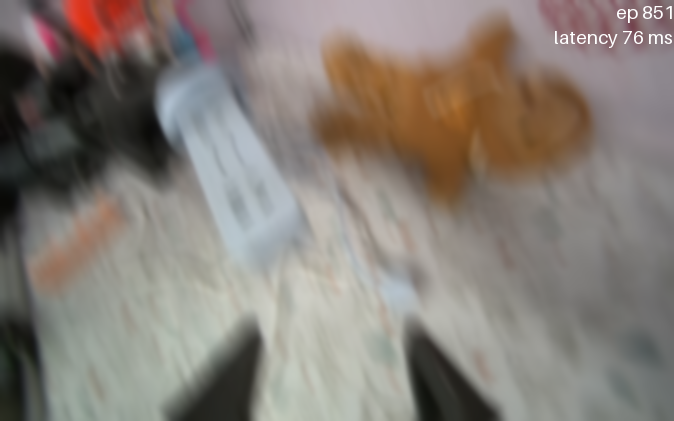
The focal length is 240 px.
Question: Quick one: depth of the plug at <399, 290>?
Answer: About 10 inches.

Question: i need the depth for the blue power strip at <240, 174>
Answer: About 5 inches.

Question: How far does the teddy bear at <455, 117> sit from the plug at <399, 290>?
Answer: About 8 inches.

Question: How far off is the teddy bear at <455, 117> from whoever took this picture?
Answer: About 11 inches.

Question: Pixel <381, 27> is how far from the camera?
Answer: About 17 inches.

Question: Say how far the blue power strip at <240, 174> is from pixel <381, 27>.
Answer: About 17 inches.

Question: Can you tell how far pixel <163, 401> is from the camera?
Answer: About 11 inches.

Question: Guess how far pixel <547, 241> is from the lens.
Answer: About 10 inches.

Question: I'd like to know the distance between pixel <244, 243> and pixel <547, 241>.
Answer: About 13 inches.

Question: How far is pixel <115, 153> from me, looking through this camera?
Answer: About 8 inches.

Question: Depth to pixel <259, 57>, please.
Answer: About 24 inches.

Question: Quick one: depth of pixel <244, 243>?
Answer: About 5 inches.

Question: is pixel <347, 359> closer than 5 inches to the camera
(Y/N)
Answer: N.

